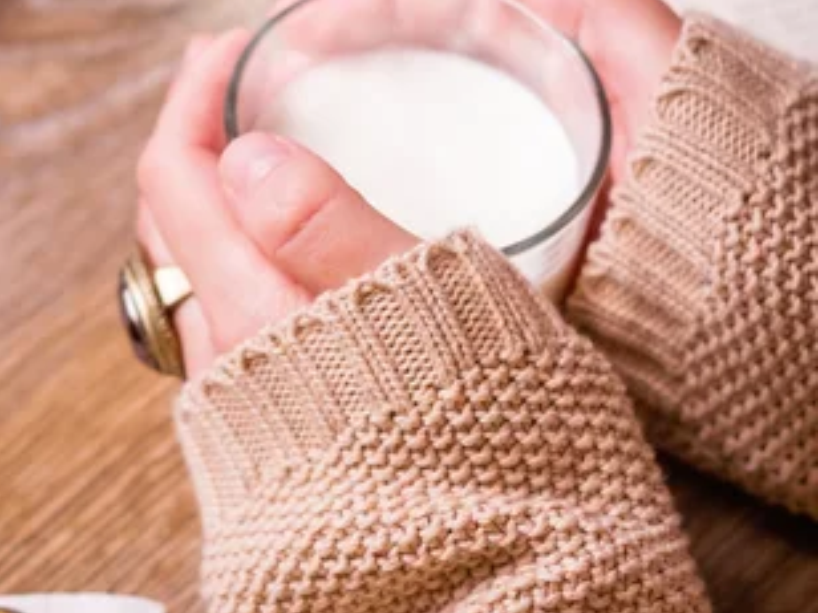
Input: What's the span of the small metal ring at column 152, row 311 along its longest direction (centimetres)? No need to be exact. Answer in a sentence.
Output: Tip to tip, the small metal ring at column 152, row 311 measures about 3 centimetres.
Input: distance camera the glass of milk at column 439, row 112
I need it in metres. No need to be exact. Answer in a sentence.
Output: Along the camera's viewing axis, the glass of milk at column 439, row 112 is 0.53 metres out.
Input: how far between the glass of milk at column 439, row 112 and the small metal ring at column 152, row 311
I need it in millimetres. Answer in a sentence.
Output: The glass of milk at column 439, row 112 and the small metal ring at column 152, row 311 are 77 millimetres apart.
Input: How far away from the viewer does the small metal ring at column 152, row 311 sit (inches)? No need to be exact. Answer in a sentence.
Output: Along the camera's viewing axis, the small metal ring at column 152, row 311 is 21 inches out.
